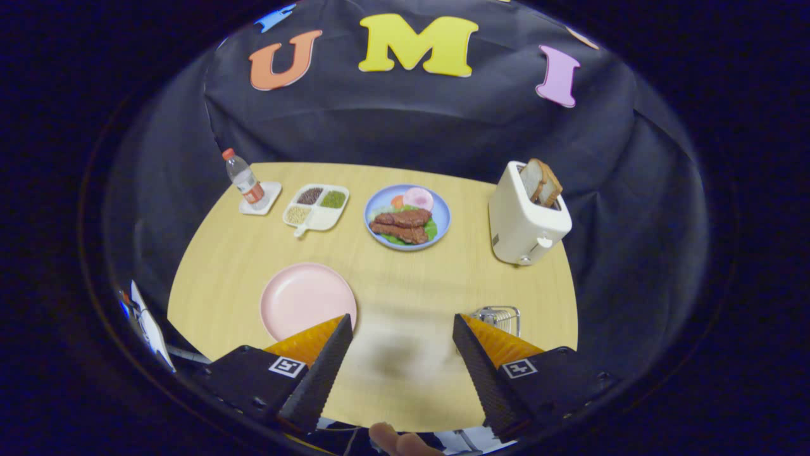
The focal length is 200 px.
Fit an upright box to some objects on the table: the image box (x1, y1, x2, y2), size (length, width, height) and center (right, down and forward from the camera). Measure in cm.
white toaster: [489, 161, 572, 265], [22.0, 13.1, 16.4], [24.3, -2.1, 40.5] cm

